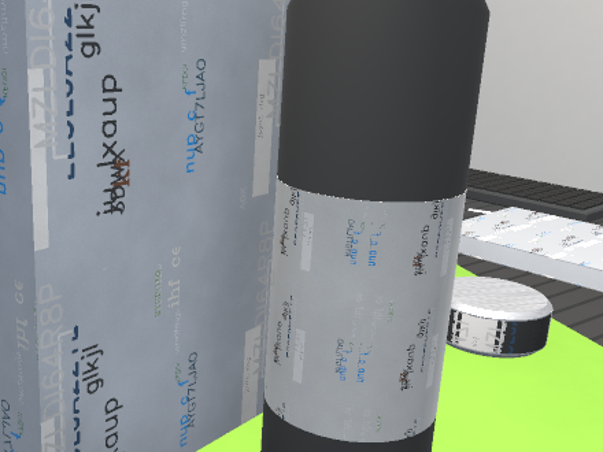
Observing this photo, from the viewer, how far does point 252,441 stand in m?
0.430

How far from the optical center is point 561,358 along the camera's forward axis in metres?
0.579

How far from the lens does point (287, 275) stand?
1.189 feet

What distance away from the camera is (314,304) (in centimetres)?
35.3

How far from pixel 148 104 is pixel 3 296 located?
0.339ft

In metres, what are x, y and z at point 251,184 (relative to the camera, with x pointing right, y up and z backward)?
(-0.027, 0.022, -0.407)

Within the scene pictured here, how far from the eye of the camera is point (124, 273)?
1.118 feet

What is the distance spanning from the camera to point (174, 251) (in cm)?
36.7

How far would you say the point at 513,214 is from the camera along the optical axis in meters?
0.920

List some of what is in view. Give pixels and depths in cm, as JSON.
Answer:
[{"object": "keyboard", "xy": [543, 196], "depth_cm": 103.8}, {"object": "book", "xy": [600, 258], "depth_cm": 76.8}, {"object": "can", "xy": [498, 318], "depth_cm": 55.9}]

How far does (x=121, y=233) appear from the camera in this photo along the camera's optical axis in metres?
0.335

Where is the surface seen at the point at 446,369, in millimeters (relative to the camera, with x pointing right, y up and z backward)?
(98, -99, -545)
